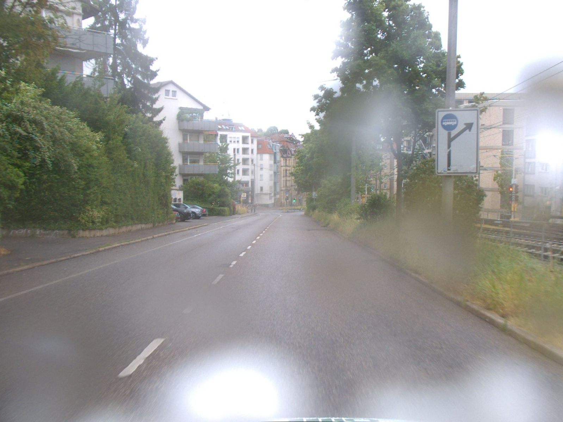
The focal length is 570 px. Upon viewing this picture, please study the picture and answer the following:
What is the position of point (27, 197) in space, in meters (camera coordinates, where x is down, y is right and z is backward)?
(-0.51, -9.71, -22.18)

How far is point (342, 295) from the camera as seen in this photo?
32.0 feet

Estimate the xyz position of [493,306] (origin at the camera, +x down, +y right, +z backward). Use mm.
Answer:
(1321, 3062, -8111)

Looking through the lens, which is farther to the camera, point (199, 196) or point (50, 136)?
point (199, 196)

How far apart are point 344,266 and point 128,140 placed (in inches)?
721

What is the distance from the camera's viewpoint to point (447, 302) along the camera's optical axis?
9231 millimetres

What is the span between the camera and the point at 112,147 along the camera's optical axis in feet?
88.4

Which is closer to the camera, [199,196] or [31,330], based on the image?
[31,330]

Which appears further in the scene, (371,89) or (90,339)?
(371,89)

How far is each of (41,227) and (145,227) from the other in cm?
1023

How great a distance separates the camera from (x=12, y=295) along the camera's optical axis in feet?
32.4

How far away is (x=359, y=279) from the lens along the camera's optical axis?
12.1 m

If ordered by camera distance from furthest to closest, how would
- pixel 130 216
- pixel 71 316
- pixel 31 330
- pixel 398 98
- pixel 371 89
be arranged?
1. pixel 130 216
2. pixel 371 89
3. pixel 398 98
4. pixel 71 316
5. pixel 31 330

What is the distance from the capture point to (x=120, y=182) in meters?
27.9

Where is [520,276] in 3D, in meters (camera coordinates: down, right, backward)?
(0.86, 3.31, -7.75)

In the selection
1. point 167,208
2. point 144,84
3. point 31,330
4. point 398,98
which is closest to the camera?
point 31,330

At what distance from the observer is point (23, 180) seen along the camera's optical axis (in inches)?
715

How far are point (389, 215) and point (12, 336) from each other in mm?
18742

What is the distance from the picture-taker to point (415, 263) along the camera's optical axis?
1301 centimetres

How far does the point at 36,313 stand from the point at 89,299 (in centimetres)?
115

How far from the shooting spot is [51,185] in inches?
896

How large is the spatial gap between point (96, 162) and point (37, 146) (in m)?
2.82

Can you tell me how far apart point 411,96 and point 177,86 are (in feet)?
206
